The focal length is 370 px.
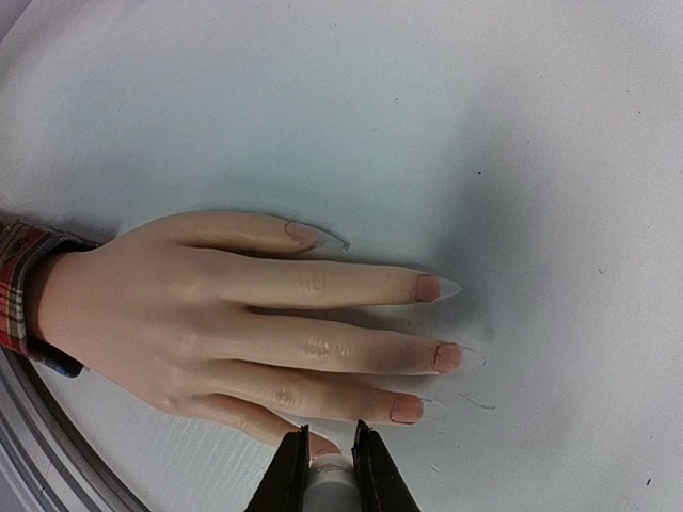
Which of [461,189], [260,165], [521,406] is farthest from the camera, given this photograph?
[260,165]

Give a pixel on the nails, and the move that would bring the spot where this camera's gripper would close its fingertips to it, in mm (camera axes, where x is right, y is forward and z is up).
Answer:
(427, 287), offset (32, 36, 40)

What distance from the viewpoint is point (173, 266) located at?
0.429 feet

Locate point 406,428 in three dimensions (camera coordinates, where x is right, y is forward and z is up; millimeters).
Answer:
(28, 133, -67)

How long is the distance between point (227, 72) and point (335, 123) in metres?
0.079

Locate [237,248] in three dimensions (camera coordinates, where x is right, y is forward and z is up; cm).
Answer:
(-3.9, 14.5, 0.4)

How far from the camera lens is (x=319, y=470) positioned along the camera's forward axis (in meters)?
0.077

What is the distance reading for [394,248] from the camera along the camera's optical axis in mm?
148

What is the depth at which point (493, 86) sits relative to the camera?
15.1 centimetres

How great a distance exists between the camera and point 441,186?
5.82 inches

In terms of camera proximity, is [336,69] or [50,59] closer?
[336,69]

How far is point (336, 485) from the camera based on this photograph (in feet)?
0.239

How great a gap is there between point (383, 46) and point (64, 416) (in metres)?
0.282

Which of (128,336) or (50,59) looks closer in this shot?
(128,336)

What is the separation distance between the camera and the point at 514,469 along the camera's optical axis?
0.119m

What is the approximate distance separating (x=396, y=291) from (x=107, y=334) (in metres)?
0.116

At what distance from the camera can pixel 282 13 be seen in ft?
0.619

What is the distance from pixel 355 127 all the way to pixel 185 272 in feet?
0.321
